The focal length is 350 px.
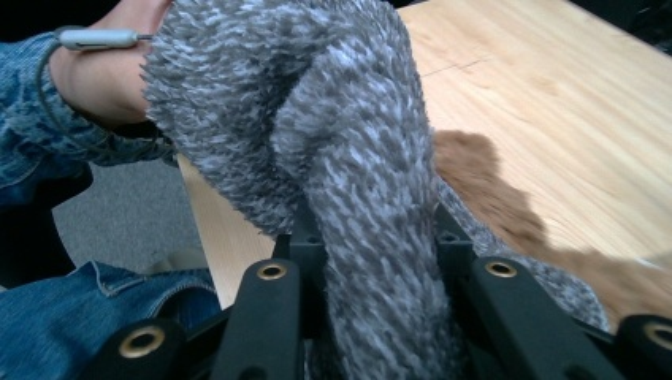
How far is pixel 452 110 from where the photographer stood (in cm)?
38.5

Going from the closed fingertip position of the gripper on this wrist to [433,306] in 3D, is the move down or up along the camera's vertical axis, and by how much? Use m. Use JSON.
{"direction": "down", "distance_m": 0.018}

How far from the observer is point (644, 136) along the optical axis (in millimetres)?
359

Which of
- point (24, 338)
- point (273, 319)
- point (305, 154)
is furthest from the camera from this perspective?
point (24, 338)

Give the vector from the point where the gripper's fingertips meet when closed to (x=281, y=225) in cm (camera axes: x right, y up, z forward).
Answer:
(-2.8, -0.6, 1.2)

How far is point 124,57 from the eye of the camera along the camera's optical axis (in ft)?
0.63

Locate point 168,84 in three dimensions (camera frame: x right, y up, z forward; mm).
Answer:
(-45, 28, 92)

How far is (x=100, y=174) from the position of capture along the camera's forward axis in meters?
1.14

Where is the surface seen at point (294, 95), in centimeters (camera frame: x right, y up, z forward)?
(-1.1, 2.4, 8.7)

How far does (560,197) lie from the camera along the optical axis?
1.034ft

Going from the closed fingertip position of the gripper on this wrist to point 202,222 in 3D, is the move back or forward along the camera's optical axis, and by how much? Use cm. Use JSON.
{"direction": "forward", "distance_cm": 19.1}

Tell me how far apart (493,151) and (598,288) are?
15.0cm

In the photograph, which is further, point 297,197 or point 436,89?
point 436,89

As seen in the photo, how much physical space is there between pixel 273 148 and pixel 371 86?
3.2 cm

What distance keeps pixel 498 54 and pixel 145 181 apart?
1.08 meters

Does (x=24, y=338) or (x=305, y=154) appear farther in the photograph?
(x=24, y=338)

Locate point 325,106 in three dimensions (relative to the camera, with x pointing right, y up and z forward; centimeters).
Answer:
(-0.2, 2.0, 8.3)

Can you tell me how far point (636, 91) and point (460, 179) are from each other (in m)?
0.27

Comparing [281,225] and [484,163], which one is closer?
[281,225]

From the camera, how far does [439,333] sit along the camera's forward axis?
0.232 feet

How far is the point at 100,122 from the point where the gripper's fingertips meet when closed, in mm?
218

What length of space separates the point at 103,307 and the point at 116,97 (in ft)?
0.54

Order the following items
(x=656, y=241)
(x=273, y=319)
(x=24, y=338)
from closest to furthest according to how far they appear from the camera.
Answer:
(x=273, y=319) → (x=24, y=338) → (x=656, y=241)

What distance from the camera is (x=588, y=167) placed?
336 millimetres

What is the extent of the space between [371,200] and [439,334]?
0.102ft

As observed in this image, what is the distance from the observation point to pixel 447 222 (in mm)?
87

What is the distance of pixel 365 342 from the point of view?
0.07 m
